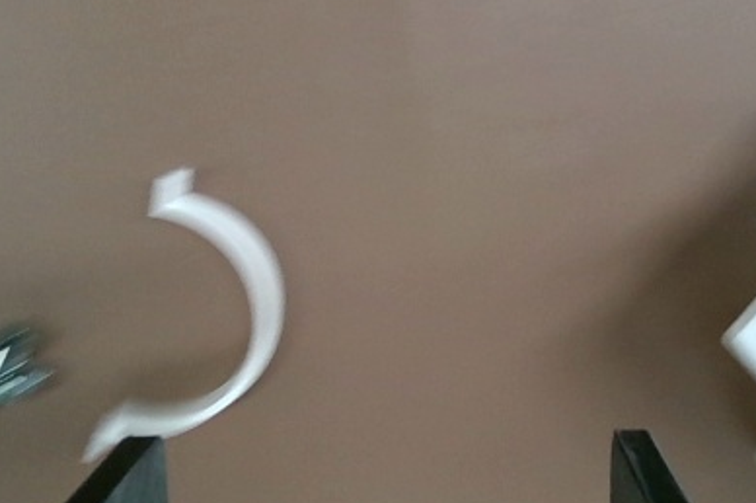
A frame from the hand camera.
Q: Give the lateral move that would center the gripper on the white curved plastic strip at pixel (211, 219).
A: Left by 5.8 inches.
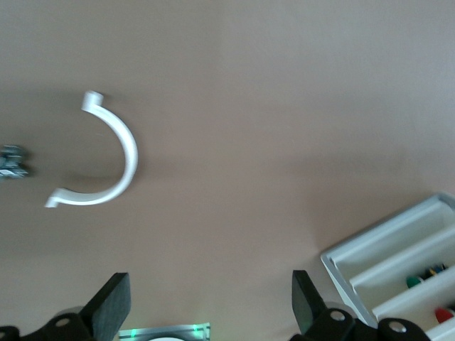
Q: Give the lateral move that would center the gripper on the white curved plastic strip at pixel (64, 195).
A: Left by 9.9 inches.
